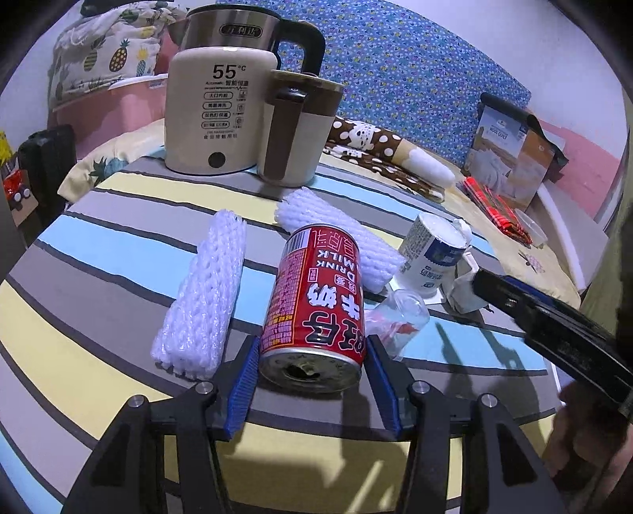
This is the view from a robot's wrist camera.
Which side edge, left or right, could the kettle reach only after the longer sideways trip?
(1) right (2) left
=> (1) right
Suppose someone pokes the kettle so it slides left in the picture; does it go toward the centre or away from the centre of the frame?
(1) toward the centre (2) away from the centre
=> (2) away from the centre
